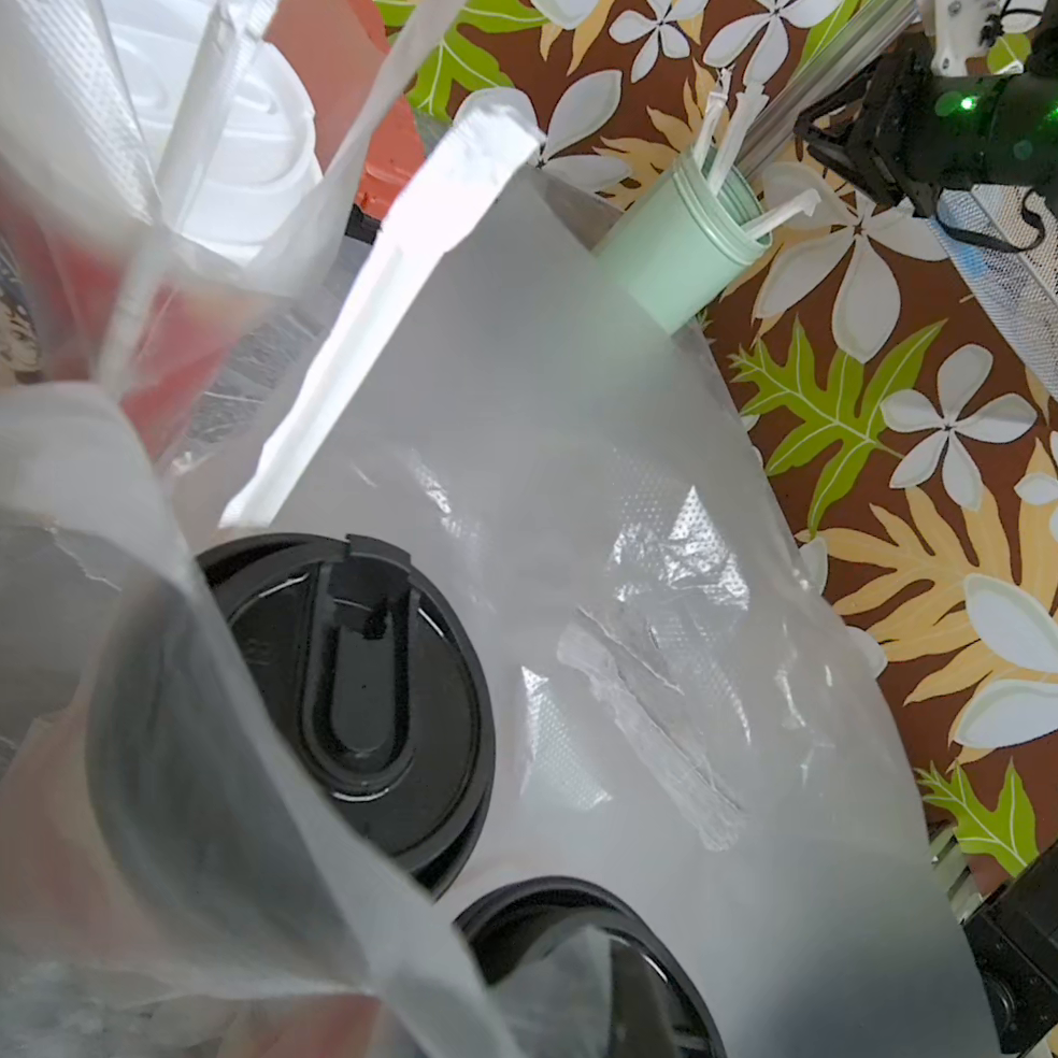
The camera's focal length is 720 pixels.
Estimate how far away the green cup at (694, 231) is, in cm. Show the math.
Physical size: about 14.6 cm
Edges: (631, 295), (746, 180)
Size in pixels = sqrt((746 - 631)^2 + (295 - 180)^2) = 163 px
Distance from the camera = focal length * physical size / size in pixels = 720 * 14.6 / 163 = 64.5 cm
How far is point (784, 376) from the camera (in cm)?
86.1
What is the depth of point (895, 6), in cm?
73.1
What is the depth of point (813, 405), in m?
0.84
